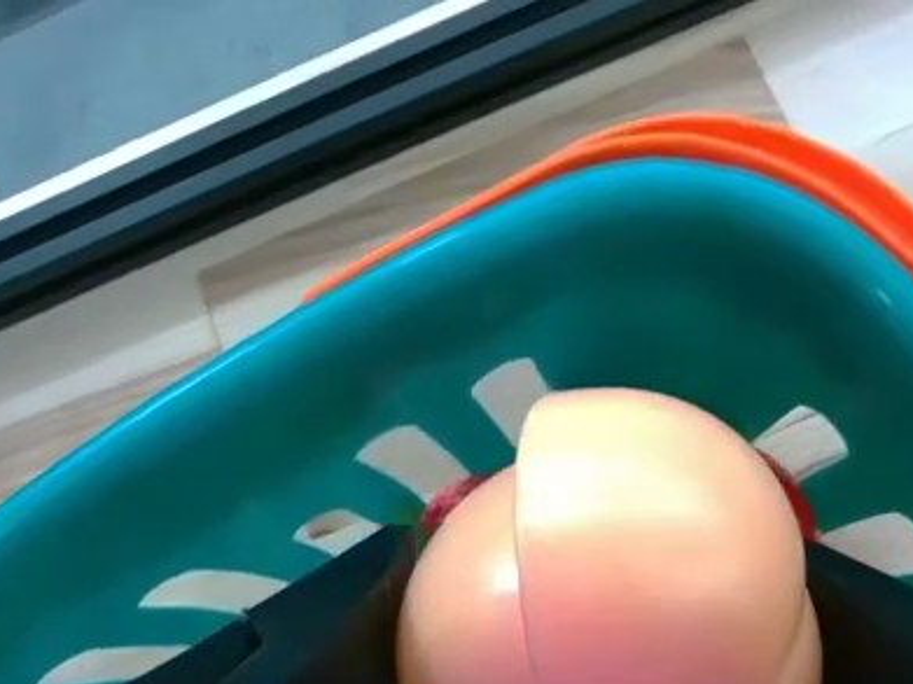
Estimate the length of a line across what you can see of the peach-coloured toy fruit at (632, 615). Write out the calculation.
Actual size ≈ 4.6 cm
Edge pixels: (402, 615), (811, 615)
Apparent size = 811 - 402 = 409 px
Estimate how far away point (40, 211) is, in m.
0.216
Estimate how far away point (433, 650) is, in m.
0.081
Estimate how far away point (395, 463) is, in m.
0.138
